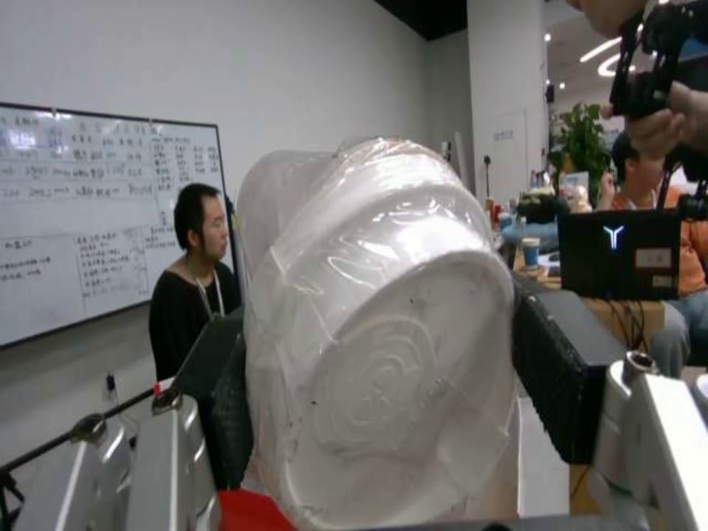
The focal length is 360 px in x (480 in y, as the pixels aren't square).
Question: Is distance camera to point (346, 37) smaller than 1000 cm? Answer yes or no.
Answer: Yes

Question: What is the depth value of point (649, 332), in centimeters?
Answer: 124.6 cm

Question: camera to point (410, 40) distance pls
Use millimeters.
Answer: 6166 mm

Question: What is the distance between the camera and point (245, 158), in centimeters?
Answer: 318.3 cm

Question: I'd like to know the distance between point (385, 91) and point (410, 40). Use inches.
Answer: 51.9 in

